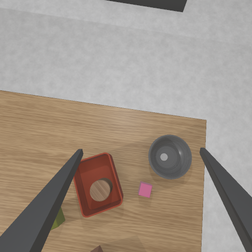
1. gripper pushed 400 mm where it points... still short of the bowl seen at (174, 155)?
No.
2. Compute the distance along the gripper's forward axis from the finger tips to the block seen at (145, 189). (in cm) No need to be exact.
About 18 cm along the axis.
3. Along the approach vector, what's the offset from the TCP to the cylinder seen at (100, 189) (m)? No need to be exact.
It's 0.17 m.
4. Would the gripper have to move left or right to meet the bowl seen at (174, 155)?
Right.
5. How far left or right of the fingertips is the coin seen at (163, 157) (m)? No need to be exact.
Roughly 0.07 m to the right for the coin seen at (163, 157).
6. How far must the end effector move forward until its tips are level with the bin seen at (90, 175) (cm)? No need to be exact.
About 23 cm, forward only.
